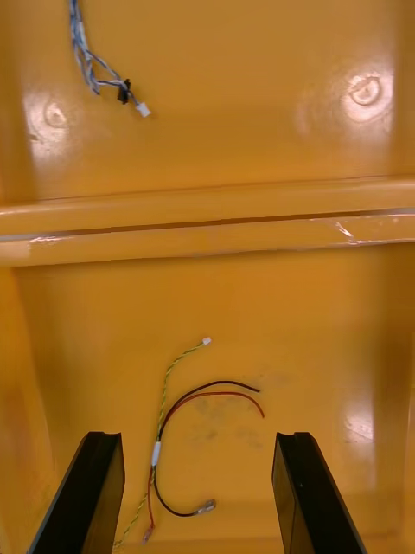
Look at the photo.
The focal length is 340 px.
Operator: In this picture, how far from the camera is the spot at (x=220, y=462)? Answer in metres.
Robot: 0.287 m, roughly.
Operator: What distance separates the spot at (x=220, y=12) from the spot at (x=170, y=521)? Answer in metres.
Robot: It's about 0.397 m.
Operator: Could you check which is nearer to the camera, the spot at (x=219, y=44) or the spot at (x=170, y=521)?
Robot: Closer: the spot at (x=219, y=44)
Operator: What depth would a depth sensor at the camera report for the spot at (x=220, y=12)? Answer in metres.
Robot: Looks like 0.214 m.
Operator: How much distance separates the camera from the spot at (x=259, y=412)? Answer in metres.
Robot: Approximately 0.276 m.
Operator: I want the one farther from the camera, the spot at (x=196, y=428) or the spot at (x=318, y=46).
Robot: Looks like the spot at (x=196, y=428).
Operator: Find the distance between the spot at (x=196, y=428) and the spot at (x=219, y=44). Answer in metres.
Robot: It comes to 0.282 m.
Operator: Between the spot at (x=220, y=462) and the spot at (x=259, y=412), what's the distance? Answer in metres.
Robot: 0.057 m
